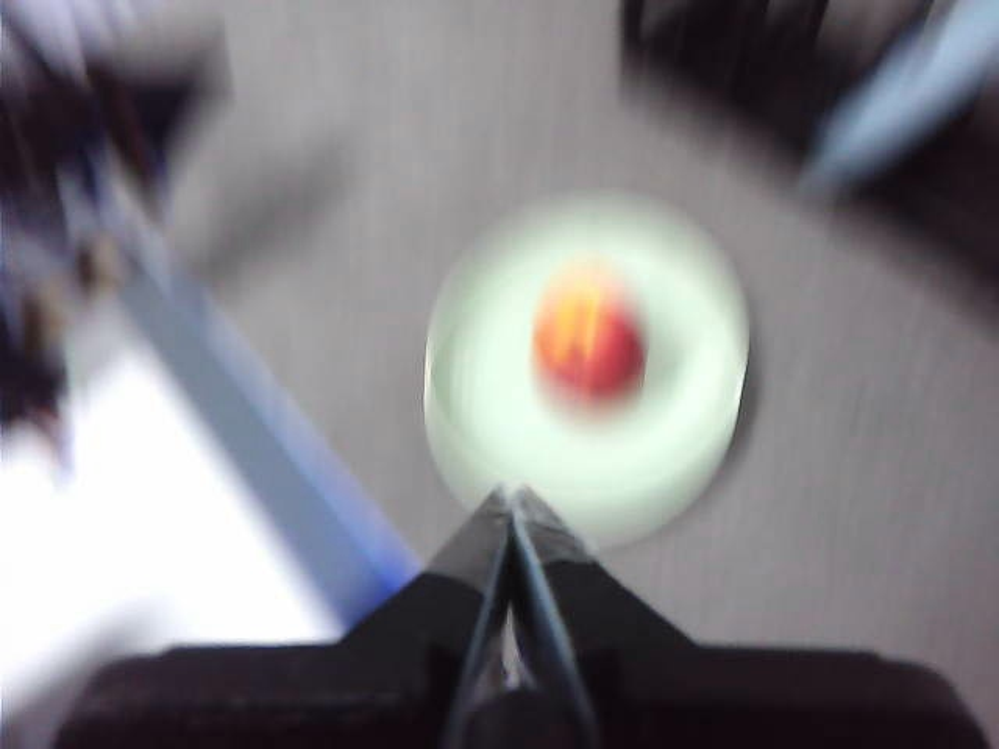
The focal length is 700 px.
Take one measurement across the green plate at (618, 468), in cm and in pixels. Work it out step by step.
Real span ≈ 21.6 cm
Edge pixels: (428, 334), (740, 396)
Apparent span = sqrt((740 - 428)^2 + (396 - 334)^2) = 318 px
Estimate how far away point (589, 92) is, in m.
0.584
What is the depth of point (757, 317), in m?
0.463
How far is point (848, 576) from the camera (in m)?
0.380
